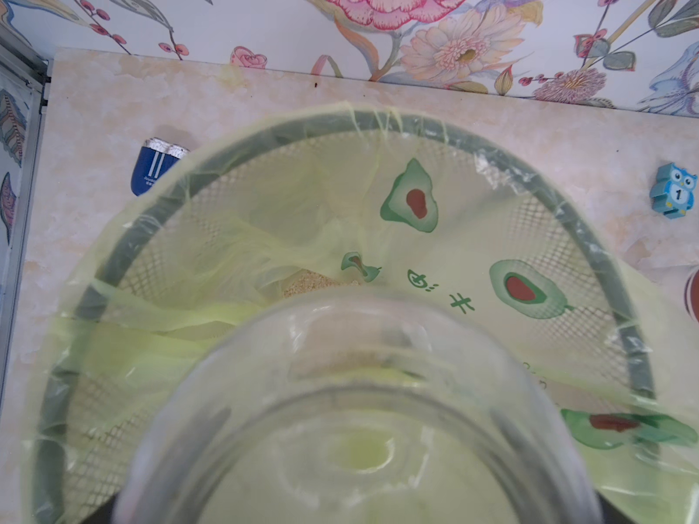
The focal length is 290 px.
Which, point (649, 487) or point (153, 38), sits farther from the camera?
point (153, 38)

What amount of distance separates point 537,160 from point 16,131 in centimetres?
71.4

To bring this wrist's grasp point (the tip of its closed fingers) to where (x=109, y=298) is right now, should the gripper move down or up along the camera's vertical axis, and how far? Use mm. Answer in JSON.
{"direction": "up", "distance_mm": 36}

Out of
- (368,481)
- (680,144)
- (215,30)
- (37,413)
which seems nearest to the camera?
(368,481)

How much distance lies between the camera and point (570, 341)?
0.475ft

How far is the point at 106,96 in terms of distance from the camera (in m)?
0.372

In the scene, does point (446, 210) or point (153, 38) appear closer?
point (446, 210)

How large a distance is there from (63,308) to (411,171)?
0.140 meters

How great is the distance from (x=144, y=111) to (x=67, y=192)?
0.129 metres

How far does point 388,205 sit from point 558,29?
342 millimetres

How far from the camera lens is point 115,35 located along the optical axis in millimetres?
349

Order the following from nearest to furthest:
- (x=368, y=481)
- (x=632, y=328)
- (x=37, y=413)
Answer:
(x=368, y=481) < (x=37, y=413) < (x=632, y=328)

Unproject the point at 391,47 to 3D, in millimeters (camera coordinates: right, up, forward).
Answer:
(51, 243, 348)

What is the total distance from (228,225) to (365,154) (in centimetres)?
7.1

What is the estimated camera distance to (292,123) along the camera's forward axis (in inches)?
4.50

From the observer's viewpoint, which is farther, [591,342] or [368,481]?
[591,342]

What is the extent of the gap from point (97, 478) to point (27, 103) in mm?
518

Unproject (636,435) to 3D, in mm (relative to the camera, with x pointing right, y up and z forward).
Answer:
(114, -65, 114)

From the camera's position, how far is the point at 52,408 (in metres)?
0.100

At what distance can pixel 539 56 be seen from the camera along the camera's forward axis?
1.161 feet

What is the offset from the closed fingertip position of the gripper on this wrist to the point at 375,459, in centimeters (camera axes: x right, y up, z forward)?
(0.3, 0.4, -2.5)

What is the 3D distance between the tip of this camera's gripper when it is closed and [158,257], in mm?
95

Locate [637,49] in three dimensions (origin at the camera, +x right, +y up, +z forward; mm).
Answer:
(350, 242, 339)

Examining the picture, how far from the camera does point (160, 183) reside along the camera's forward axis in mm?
109

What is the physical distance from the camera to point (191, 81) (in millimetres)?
381

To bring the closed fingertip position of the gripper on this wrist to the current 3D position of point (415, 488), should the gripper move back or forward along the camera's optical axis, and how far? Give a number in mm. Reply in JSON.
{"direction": "back", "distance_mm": 20}

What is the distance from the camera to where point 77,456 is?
0.106 m
